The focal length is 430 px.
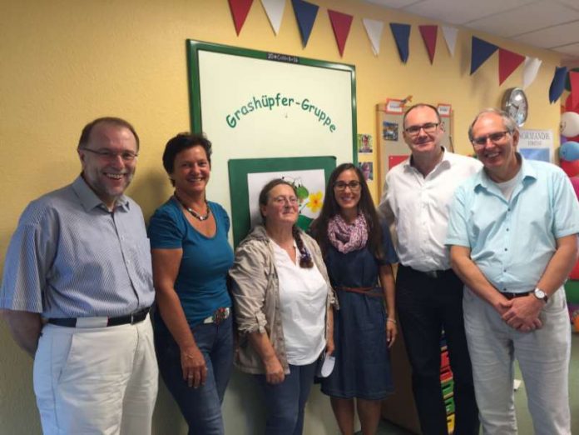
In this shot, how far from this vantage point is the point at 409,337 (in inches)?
79.0

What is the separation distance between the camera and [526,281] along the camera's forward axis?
162 cm

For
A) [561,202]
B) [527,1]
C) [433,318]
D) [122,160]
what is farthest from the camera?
[527,1]

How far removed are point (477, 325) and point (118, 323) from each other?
1.38 metres

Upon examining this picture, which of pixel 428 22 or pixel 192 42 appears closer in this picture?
pixel 192 42

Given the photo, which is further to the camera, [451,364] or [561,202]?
[451,364]

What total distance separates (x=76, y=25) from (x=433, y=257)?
167 cm

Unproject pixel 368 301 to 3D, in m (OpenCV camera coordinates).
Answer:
(0.37, 0.39, 1.99)

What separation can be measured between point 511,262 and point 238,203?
1157mm

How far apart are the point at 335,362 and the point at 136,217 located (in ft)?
3.76

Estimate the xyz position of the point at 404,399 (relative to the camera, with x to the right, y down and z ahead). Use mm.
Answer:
(651, 1026, 2434)

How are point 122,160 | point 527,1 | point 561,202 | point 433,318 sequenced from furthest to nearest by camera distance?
point 527,1, point 433,318, point 561,202, point 122,160

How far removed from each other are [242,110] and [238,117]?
0.14 feet

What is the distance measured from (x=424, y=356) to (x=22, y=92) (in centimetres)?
193

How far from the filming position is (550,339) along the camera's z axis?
5.37 ft

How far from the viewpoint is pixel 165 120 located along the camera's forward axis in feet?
5.79

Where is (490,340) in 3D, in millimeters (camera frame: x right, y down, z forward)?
(814, 497, 1747)

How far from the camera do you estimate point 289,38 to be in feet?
7.04

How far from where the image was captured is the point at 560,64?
420 centimetres

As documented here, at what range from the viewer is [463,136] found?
3.16m

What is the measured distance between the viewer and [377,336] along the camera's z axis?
1991 mm

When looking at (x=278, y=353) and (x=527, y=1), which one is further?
(x=527, y=1)

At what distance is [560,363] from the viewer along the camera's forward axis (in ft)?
5.42
